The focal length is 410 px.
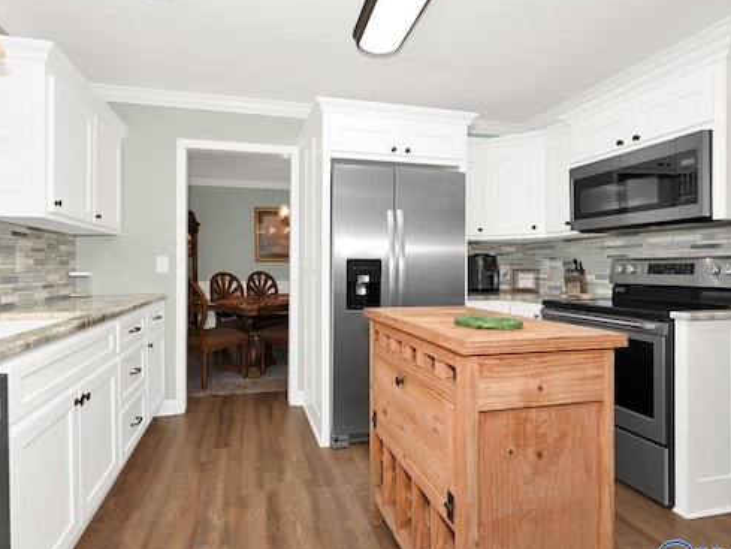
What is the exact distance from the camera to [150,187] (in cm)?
306

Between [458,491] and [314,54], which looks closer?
[458,491]

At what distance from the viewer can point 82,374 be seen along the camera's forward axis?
60.2 inches

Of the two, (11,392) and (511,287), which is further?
(511,287)

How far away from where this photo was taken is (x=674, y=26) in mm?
2453

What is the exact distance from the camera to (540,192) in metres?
3.46

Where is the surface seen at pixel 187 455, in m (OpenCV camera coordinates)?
(-1.09, 1.10, 2.41)

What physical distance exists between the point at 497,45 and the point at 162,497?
3.14 meters

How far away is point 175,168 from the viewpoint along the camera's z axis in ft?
10.2

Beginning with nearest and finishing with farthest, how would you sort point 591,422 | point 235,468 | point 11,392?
point 11,392
point 591,422
point 235,468

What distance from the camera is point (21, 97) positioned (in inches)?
71.2

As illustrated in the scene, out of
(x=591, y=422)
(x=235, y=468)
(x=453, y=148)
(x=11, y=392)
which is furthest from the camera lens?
(x=453, y=148)

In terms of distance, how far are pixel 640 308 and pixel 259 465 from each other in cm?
222

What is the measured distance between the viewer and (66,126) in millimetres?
2025

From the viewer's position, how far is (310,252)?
3098 millimetres

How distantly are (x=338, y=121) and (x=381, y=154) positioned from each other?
357 mm

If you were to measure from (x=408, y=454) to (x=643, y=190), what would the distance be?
6.73 ft

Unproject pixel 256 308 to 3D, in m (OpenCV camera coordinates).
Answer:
(-1.09, 0.34, 3.96)

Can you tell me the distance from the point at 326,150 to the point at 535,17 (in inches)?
52.9

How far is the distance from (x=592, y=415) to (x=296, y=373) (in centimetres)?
253

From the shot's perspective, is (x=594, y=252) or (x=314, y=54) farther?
(x=594, y=252)

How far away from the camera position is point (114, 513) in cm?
179

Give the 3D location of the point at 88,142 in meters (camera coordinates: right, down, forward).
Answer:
(-1.67, -0.79, 2.33)
